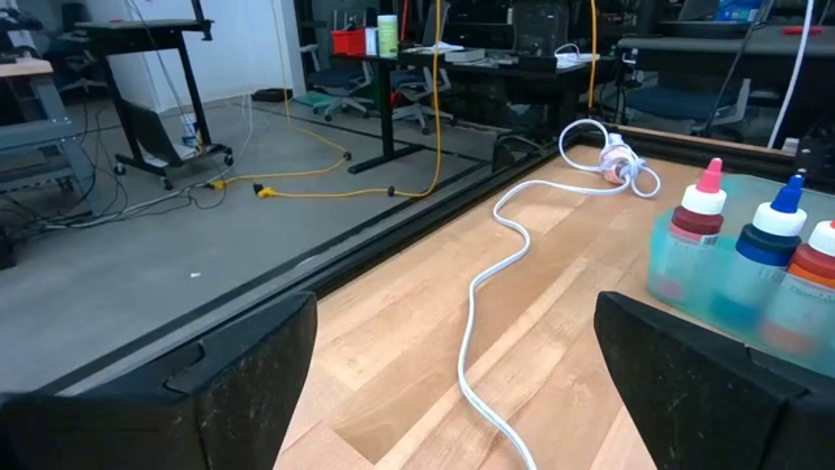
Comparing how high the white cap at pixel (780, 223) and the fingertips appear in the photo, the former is higher.
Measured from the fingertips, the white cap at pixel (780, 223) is 12 inches away.
